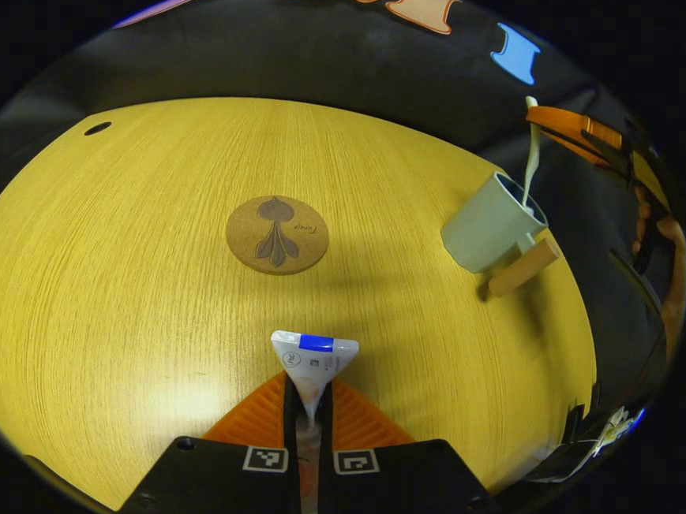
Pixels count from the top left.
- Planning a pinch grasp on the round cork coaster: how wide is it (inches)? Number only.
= 3.3
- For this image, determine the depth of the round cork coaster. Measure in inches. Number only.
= 7.9
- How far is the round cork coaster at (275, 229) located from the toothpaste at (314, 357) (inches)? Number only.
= 4.9
